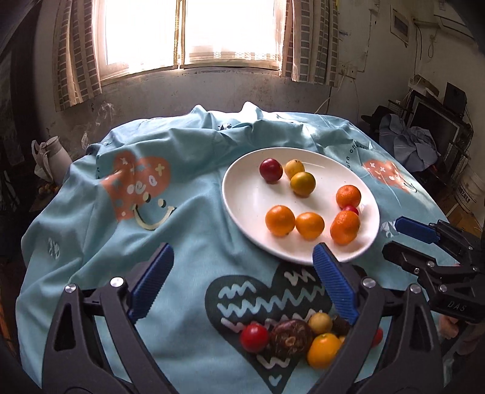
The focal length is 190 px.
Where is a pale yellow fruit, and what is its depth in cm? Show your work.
Pixel: (293, 166)
Edge pixels: (285, 173), (302, 162)
Span in pixels = sqrt((302 - 285)**2 + (173 - 162)**2) = 20 px
Real span ~ 3.5 cm
Distance = focal length * real span / span in pixels = 190 * 3.5 / 20 = 33.2 cm
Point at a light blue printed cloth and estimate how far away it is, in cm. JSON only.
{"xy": [152, 167], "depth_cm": 28.4}
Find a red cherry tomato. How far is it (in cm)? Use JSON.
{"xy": [255, 337], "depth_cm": 13.1}
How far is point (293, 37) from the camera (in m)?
0.606
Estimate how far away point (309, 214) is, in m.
0.226
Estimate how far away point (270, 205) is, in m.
0.281
